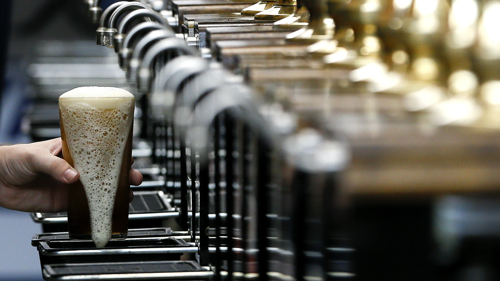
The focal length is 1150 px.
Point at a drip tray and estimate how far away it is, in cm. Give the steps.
Location: (127, 271)
Opposite edges: (42, 271), (210, 271)
Size in pixels = 210 − 42 = 168 px
Real size ≈ 16.9 cm
Depth = focal length × real size / size in pixels = 1150 × 16.9 / 168 = 115.7 cm
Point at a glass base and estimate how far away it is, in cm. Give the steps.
Location: (90, 236)
Opposite edges: (69, 237), (126, 236)
Size in pixels = √((126 − 69)² + (237 − 236)²) = 57 px
Real size ≈ 6.2 cm
Depth = focal length × real size / size in pixels = 1150 × 6.2 / 57 = 125.1 cm
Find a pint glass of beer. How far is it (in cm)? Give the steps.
Location: (98, 160)
Opposite edges: (96, 86), (99, 245)
Size in pixels = √((99 − 96)² + (245 − 86)²) = 159 px
Real size ≈ 17.1 cm
Depth = focal length × real size / size in pixels = 1150 × 17.1 / 159 = 123.7 cm
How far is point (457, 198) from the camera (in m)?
0.810
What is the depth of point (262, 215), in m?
0.981
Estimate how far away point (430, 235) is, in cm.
82.7
